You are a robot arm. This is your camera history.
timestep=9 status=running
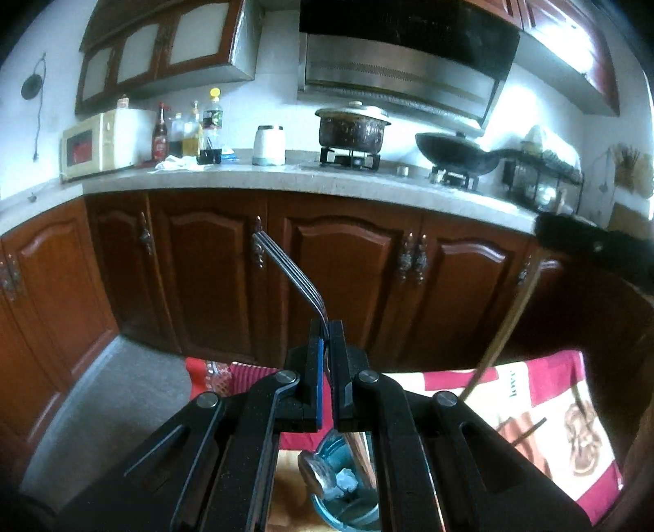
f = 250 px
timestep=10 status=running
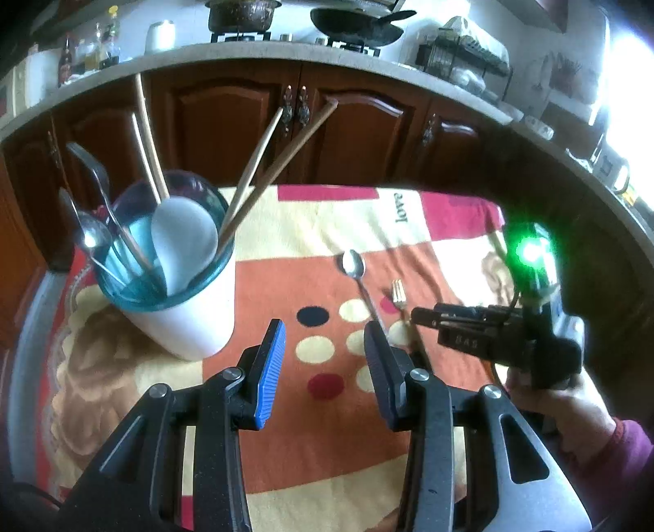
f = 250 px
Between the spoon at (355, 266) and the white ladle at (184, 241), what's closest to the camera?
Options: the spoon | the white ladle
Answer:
the white ladle
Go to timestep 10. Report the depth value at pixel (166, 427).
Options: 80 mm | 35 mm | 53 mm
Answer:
53 mm
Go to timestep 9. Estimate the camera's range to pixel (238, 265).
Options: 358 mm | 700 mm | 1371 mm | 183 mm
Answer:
700 mm
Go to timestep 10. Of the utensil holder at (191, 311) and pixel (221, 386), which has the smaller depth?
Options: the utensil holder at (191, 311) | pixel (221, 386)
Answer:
pixel (221, 386)
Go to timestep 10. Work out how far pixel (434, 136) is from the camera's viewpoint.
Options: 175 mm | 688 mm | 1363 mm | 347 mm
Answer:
688 mm
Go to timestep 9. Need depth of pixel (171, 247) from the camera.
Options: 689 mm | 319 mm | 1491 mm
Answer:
689 mm
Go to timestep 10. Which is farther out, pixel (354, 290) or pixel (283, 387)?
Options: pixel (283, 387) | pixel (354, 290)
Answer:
pixel (354, 290)
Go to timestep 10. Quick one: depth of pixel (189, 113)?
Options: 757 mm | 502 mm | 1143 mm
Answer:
502 mm
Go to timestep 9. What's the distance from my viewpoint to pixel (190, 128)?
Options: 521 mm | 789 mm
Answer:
789 mm
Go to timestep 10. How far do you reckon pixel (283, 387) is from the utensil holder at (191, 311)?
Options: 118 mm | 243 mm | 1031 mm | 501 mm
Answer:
118 mm
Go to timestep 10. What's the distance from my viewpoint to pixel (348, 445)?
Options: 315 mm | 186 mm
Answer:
186 mm
